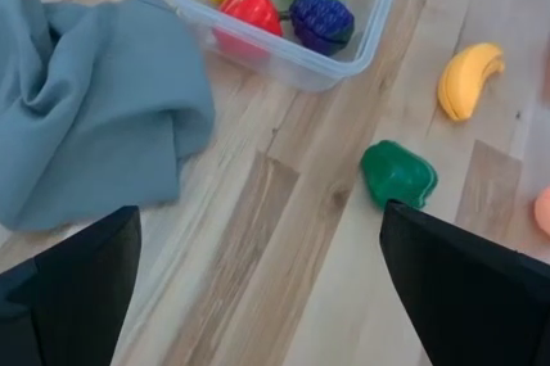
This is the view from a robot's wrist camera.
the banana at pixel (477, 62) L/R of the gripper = right
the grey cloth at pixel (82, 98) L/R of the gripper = left
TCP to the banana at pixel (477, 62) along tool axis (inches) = 11.3
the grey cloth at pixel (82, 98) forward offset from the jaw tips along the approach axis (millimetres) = 183
